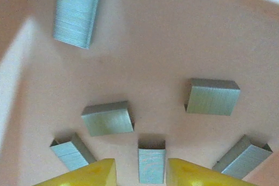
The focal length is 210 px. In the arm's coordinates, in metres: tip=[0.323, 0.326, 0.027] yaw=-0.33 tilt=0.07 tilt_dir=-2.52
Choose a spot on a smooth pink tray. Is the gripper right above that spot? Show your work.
Smooth pink tray: pixel (182, 29)
Where the gripper would land: (140, 156)
Gap right in the image ≈ 0.014 m
Gap up in the image ≈ 0.059 m
Image right, in the arm's axes = (cos(yaw), sin(yaw)) = (cos(-0.33), sin(-0.33)) = (0.946, -0.324)
Image up, in the arm's axes = (-sin(yaw), cos(yaw)) = (0.324, 0.946)
Move = gap right * image right + gap up * image up = 0.014 * (0.946, -0.324) + 0.059 * (0.324, 0.946) = (0.032, 0.051) m
Target = tip + move = (0.323, 0.326) + (0.032, 0.051) = (0.355, 0.377) m
Distance to move = sqrt(0.032^2 + 0.051^2) = 0.060 m
Lined up (within 0.02 m)? 0.060 >= 0.02, so no
